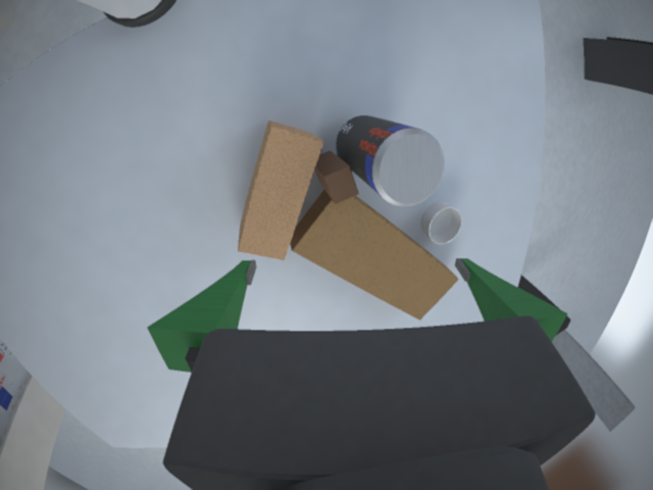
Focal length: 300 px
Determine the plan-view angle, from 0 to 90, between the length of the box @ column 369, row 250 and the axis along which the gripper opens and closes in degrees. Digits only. 38
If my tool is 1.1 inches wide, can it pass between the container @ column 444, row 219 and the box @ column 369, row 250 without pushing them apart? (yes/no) No.
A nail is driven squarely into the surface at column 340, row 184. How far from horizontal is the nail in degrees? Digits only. 90
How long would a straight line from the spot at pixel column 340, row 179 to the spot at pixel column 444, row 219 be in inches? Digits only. 8.3
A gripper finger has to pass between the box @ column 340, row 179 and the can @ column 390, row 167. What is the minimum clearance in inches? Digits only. 0.2
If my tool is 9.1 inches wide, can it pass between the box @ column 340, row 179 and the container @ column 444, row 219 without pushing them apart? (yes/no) No.
